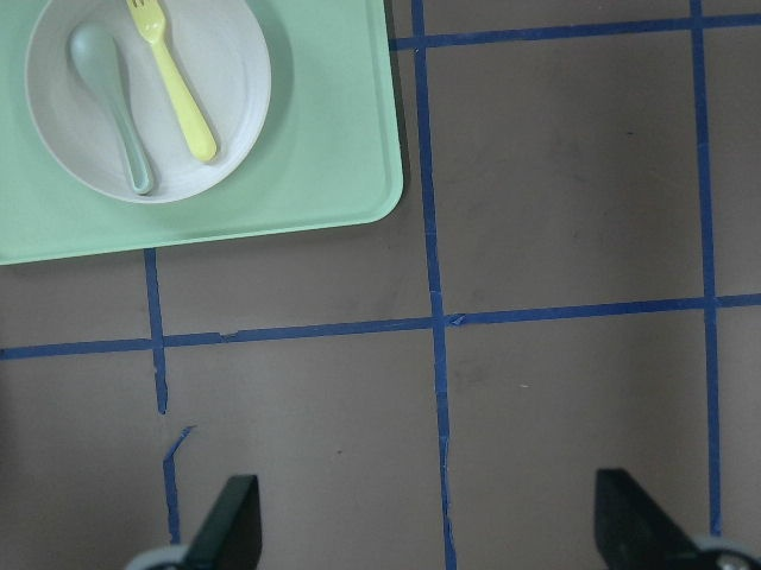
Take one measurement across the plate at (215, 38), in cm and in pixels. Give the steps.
True size ≈ 19.5 cm
Opposite edges: (27, 101), (268, 101)
Size in pixels = 268 - 27 = 241 px
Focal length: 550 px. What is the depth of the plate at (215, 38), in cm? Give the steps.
Depth = focal length * true size / size in pixels = 550 * 19.5 / 241 = 44.5 cm
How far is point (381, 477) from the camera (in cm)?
49.3
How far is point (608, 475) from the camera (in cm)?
14.0
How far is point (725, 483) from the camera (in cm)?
49.5
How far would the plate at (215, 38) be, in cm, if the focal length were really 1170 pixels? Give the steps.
Depth = focal length * true size / size in pixels = 1170 * 19.5 / 241 = 94.7 cm
